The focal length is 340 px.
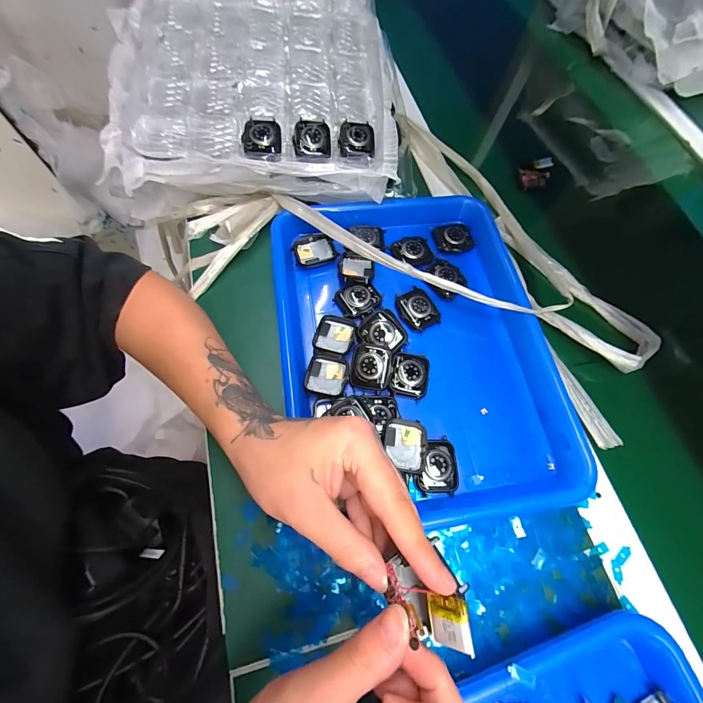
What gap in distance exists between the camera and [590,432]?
0.317 m

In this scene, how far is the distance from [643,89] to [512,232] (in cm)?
43.0

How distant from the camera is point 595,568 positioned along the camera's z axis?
275 mm

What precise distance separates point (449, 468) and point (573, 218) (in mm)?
2208

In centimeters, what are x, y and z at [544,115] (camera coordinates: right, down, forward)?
(42.0, -51.4, 73.0)

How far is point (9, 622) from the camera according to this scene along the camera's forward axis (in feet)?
0.673

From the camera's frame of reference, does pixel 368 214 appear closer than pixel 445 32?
Yes

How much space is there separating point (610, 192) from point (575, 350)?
57.6 cm

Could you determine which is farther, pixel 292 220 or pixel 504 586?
pixel 292 220

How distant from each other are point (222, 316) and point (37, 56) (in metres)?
1.408

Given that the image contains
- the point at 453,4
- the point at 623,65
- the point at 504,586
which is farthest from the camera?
the point at 453,4

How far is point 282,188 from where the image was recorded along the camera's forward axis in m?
0.370

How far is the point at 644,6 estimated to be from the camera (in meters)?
0.505

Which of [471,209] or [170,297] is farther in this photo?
[471,209]

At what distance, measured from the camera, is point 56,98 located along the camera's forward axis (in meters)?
0.960

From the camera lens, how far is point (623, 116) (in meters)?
0.599

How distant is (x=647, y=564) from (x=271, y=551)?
312 millimetres

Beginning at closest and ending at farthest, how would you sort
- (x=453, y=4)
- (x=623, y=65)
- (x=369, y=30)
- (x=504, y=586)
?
(x=504, y=586) → (x=369, y=30) → (x=623, y=65) → (x=453, y=4)

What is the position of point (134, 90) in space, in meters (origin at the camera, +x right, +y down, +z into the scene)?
(-0.236, -0.285, 0.365)

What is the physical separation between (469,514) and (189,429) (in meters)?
0.782

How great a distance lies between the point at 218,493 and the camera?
0.923 feet

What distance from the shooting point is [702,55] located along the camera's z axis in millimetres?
482

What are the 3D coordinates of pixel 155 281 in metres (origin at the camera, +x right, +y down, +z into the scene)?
(-0.175, -0.062, 0.300)
